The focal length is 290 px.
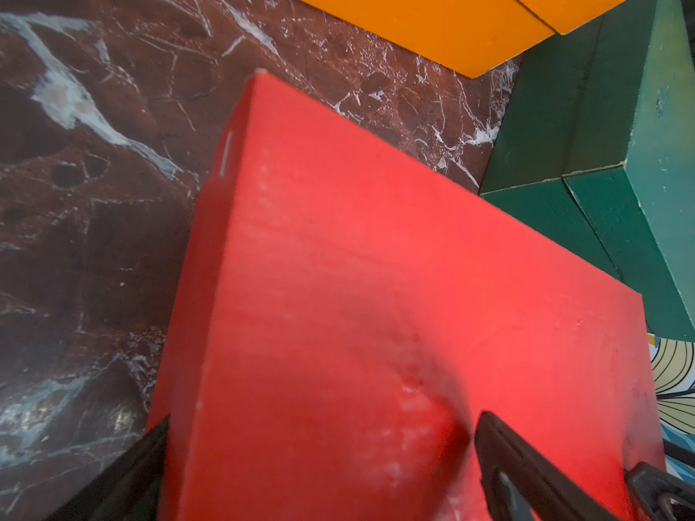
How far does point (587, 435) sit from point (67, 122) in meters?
0.299

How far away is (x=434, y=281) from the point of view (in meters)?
0.102

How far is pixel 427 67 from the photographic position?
0.925ft

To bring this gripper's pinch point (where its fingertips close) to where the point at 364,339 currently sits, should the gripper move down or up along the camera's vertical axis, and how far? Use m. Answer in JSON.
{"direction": "up", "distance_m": 0.029}

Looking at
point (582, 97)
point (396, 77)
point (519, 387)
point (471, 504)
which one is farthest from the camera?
point (582, 97)

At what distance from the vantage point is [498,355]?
11.8cm

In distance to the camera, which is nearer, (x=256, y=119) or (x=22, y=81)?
(x=256, y=119)

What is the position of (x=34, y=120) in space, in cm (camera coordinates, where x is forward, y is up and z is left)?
(12.8, 6.2, 14.7)

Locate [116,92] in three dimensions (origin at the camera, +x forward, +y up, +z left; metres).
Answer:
(0.146, 0.082, 0.121)

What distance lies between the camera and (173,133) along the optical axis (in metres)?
0.161

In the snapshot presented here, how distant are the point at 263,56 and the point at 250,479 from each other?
217 millimetres

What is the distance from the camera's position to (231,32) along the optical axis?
0.587 ft

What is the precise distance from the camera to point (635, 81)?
0.255 meters

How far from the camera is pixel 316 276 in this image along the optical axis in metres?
0.079

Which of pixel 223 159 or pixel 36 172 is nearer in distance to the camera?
pixel 223 159

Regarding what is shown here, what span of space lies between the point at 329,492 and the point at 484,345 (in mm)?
72

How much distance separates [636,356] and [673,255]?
183 mm

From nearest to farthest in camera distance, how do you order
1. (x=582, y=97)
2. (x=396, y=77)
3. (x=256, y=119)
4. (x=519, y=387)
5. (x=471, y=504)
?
(x=256, y=119) → (x=471, y=504) → (x=519, y=387) → (x=396, y=77) → (x=582, y=97)

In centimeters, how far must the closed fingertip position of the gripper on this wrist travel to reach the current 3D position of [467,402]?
4.8

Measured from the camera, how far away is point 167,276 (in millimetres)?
159

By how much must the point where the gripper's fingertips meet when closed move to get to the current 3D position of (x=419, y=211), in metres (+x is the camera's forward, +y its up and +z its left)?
(0.007, 0.066, -0.030)

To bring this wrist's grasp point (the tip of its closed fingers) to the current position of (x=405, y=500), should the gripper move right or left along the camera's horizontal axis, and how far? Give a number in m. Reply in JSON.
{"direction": "right", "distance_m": 0.023}

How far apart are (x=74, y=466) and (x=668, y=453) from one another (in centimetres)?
39.3

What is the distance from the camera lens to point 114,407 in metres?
0.145

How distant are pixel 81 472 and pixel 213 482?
139 millimetres

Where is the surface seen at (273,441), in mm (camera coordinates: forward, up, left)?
(69, -40, 18)

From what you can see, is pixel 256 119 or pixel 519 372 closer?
pixel 256 119
